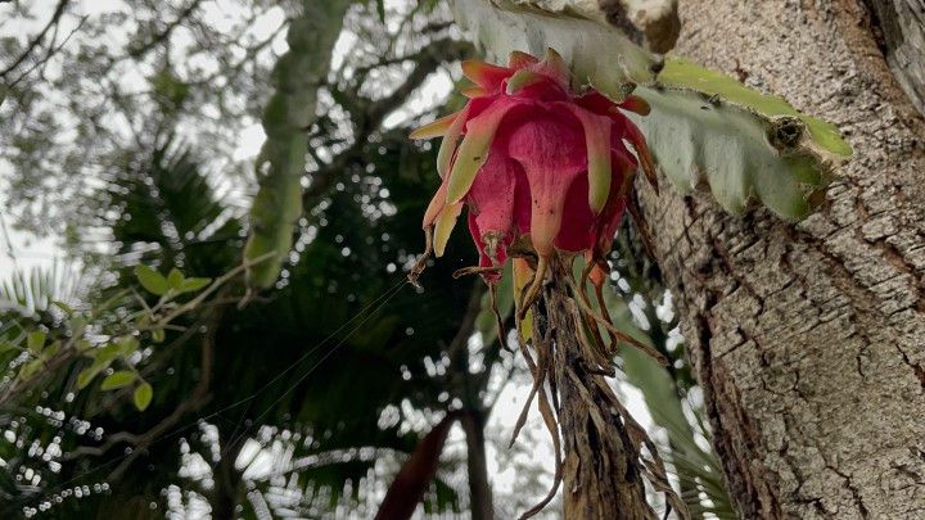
how wide is the green cactus segment at pixel x=736, y=140, more than 34 mm?
A. Yes B. No
A. Yes
What's the depth of the pink petal at pixel x=549, y=168 in this frame?
A. 665 mm B. 458 mm C. 966 mm
A. 665 mm
